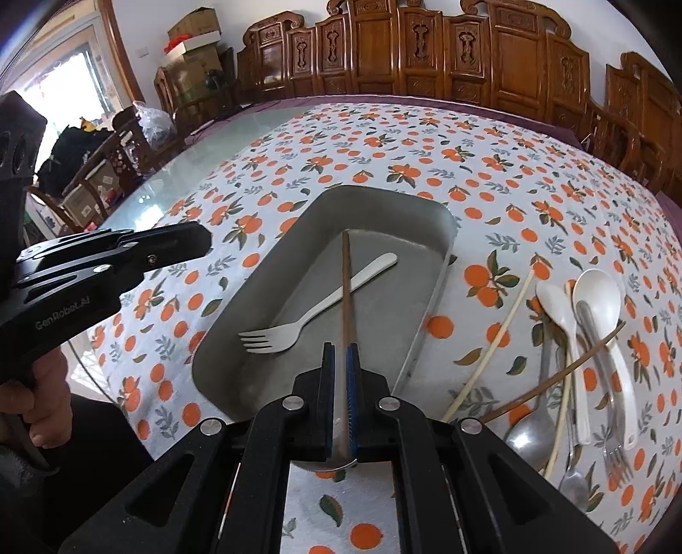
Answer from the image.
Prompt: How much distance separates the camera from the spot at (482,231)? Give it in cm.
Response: around 24.6 centimeters

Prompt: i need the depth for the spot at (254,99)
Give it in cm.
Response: around 144.8 centimeters

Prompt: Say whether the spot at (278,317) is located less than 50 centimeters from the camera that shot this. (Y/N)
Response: Y

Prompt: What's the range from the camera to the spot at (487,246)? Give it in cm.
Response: around 23.2 centimeters

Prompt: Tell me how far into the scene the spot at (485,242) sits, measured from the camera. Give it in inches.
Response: around 9.3 inches

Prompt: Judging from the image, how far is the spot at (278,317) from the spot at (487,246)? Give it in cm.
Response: around 21.2 centimeters

